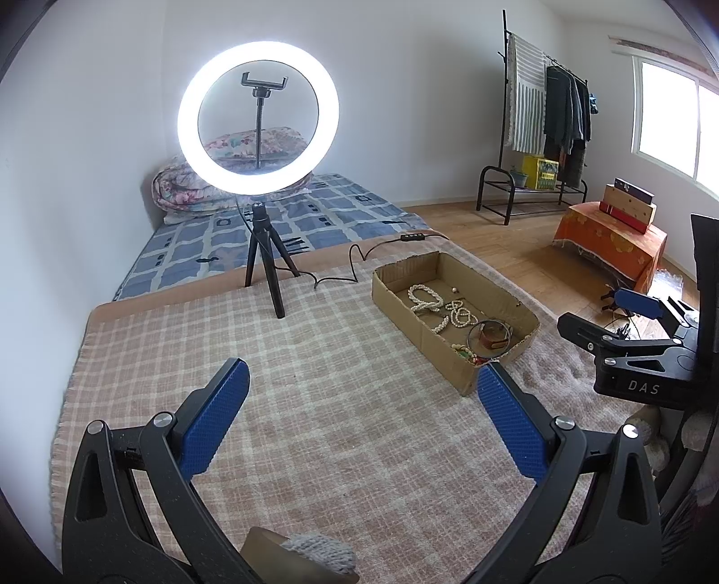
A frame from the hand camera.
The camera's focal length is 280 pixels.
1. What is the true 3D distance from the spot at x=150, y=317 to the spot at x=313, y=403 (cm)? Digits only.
41.2
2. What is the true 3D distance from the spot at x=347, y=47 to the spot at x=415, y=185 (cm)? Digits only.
113.0
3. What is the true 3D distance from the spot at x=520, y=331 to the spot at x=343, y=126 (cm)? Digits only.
159.8
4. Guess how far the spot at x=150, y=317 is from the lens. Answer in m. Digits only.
0.457
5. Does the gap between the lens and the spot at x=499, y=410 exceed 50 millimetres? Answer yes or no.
Yes
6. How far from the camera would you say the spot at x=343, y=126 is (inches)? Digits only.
60.5
